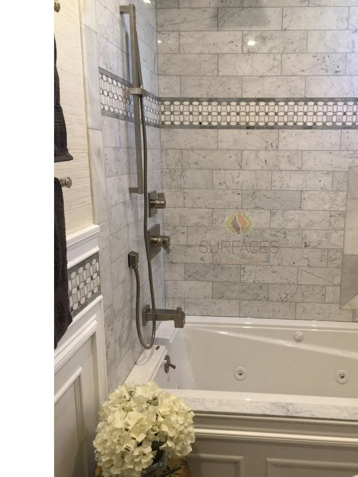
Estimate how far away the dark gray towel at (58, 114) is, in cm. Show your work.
Endpoints: (55, 36), (55, 162)
Actual size ≈ 28.4 cm
Size in pixels = 162 - 36 = 126 px
Focal length ≈ 400 px
Distance = focal length × actual size / size in pixels = 400 × 28.4 / 126 = 90.2 cm
